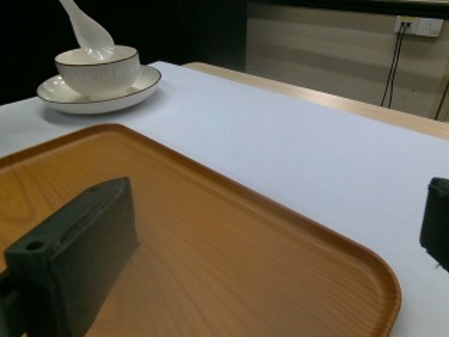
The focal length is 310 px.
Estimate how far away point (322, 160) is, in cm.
32.7
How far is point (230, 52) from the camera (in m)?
1.312
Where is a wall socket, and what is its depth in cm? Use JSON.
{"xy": [424, 25], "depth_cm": 116.1}
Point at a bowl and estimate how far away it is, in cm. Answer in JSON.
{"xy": [97, 77], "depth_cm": 40.8}
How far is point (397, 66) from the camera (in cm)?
129.9
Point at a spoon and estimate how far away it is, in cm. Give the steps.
Position in the image: (93, 38)
Endpoints: (76, 37), (93, 20)
Size in pixels = sqrt((93 - 76)**2 + (37 - 20)**2) = 24 px
Physical size ~ 3.4 cm
Distance = focal length * physical size / size in pixels = 310 * 3.4 / 24 = 43.9 cm
